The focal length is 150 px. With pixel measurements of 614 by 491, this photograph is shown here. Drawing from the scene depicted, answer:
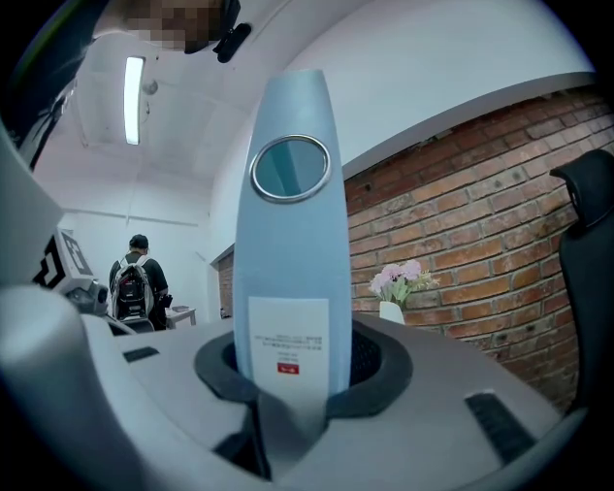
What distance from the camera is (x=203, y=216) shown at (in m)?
2.286

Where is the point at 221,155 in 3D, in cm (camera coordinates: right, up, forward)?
(-143.2, 149.2, 199.7)

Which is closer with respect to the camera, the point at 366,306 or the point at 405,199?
the point at 405,199

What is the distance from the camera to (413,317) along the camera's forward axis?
0.407m

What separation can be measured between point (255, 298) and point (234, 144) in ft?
7.920

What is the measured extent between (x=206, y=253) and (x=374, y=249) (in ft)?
8.397

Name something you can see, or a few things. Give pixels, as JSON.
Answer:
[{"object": "folder", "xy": [287, 238]}]

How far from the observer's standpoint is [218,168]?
2247 mm

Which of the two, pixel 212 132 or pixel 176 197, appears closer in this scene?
pixel 212 132

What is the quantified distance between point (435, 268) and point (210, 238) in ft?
8.748

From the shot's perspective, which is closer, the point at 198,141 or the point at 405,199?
the point at 405,199

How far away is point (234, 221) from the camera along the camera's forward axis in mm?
1277

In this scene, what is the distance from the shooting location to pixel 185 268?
6.251 feet

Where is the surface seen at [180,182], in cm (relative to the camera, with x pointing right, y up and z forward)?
(-236.0, 115.0, 209.0)

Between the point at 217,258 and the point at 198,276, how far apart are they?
65.0cm

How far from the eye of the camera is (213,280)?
2.110 meters

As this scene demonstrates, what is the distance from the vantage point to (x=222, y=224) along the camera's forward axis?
158.2cm

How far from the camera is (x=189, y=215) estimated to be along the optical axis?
2121mm
